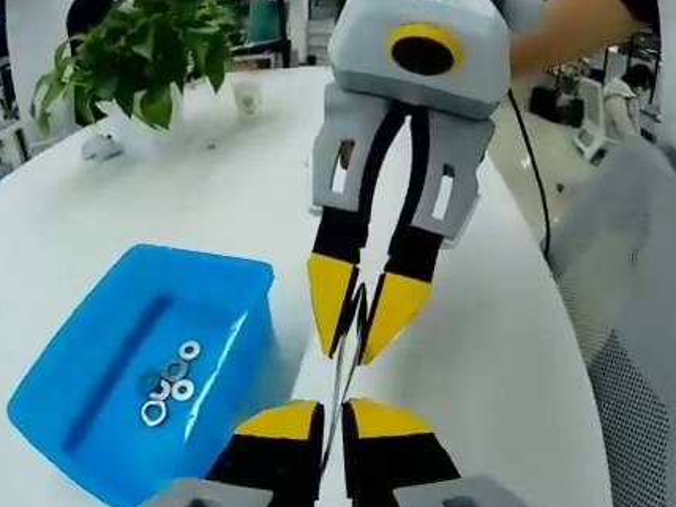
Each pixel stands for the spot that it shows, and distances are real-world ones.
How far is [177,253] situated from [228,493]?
19.9 centimetres

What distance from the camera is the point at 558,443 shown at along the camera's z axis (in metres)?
0.15

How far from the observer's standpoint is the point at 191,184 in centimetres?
42.8

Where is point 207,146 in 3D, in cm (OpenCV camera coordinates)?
(-23.6, -19.5, 55.0)

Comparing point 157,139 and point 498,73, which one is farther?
point 157,139

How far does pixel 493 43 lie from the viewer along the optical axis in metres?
0.09

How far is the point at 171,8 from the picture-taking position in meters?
0.39

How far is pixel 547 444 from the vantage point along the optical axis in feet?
0.50

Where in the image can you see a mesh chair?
[672,394]

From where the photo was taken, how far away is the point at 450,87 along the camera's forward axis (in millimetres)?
120

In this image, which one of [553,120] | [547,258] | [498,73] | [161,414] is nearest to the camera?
[498,73]

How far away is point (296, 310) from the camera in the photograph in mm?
249

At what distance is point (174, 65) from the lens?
0.42 meters

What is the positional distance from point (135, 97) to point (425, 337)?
1.696ft

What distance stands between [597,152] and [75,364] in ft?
7.77

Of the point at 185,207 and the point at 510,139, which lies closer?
the point at 185,207

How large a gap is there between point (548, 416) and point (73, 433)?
0.31 meters

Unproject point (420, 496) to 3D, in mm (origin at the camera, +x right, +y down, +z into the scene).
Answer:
(17, 48, 52)
